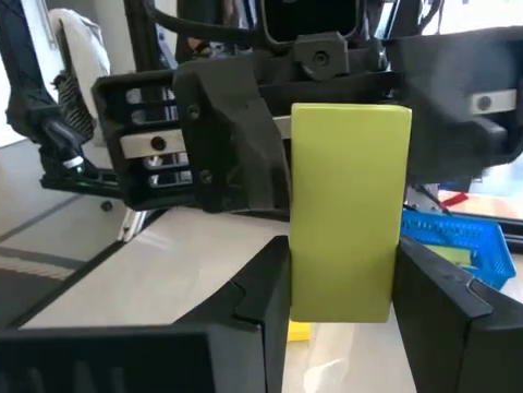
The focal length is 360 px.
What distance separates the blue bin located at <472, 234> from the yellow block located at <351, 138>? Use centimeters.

42.8cm

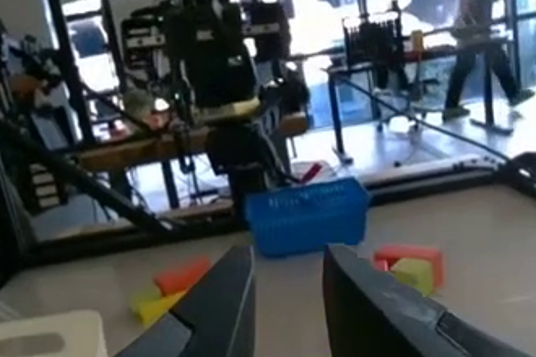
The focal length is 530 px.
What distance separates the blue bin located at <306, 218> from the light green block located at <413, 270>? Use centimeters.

16.7cm

